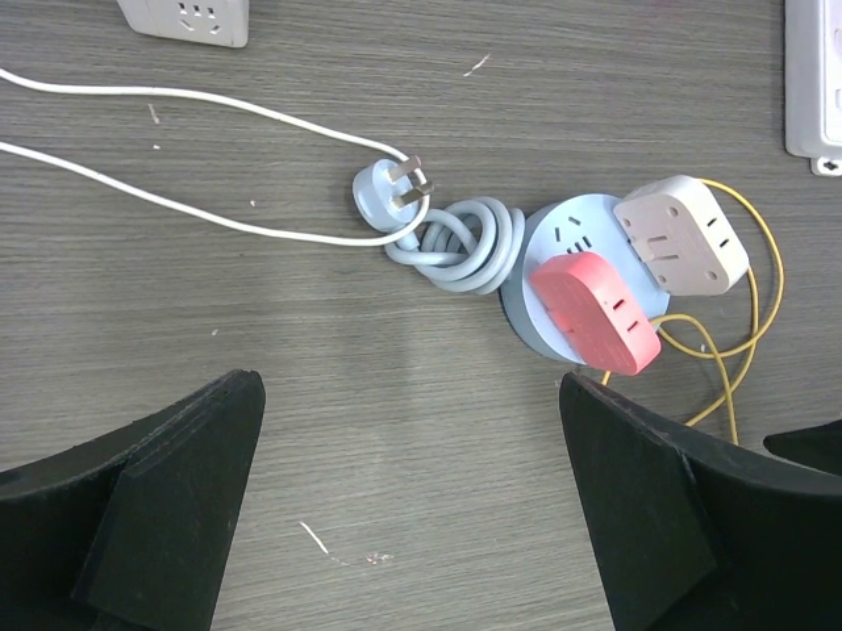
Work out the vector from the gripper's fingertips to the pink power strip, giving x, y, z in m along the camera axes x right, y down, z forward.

(0.079, -0.028, 0.090)

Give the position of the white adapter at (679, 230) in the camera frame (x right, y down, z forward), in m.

(0.129, -0.044, 0.258)

